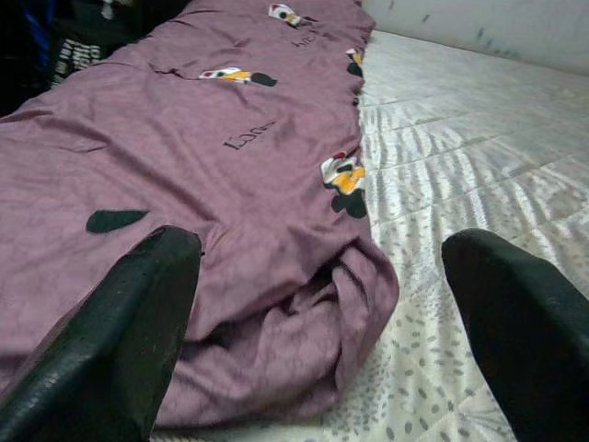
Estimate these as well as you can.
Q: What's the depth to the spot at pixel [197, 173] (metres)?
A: ~0.423 m
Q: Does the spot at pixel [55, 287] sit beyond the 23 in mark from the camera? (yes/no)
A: No
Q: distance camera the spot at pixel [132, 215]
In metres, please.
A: ~0.299 m
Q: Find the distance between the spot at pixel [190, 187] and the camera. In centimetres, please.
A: ~39.7 cm
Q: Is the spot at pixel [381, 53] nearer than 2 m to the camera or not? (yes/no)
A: Yes
